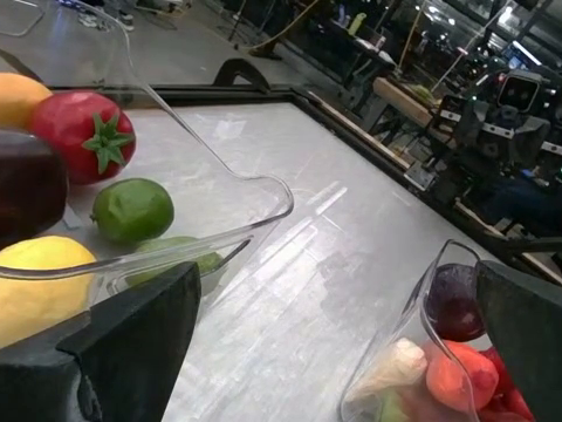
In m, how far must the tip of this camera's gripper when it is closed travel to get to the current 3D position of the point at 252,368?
0.18

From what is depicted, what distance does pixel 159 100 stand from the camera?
46.5 cm

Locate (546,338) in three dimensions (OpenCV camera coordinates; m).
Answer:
(0.056, 0.027, 0.075)

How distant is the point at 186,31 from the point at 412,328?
15.388ft

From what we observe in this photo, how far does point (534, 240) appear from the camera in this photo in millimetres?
668

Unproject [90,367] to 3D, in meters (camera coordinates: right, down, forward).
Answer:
(-0.031, 0.025, 0.063)

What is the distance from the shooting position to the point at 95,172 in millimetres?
272

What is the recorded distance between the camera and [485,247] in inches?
27.60

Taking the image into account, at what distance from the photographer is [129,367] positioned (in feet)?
0.24

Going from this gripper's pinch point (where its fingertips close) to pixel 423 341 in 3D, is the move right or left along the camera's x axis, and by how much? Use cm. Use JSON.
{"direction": "right", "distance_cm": 7.3}

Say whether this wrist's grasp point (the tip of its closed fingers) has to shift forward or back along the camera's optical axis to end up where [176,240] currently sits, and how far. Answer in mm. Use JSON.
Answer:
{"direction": "forward", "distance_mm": 155}

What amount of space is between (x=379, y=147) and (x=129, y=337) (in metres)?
0.82

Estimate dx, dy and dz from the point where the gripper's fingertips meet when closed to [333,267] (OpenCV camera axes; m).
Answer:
(0.040, 0.040, 0.294)

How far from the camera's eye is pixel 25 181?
0.692 feet

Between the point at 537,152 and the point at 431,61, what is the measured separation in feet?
15.30

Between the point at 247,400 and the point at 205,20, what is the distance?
5562 millimetres

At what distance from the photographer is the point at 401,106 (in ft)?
6.90

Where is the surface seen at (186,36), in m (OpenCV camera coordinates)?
(-1.008, -1.873, 4.148)

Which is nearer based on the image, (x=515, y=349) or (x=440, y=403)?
(x=515, y=349)

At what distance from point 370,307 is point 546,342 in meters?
0.32

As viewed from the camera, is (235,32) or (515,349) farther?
(235,32)

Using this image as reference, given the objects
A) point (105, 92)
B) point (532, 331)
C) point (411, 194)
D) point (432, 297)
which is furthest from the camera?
point (411, 194)

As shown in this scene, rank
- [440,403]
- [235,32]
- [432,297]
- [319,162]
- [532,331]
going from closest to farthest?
[532,331] < [440,403] < [432,297] < [319,162] < [235,32]

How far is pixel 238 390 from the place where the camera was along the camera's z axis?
0.808 ft

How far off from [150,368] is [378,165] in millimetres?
723

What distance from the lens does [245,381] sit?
0.25 meters
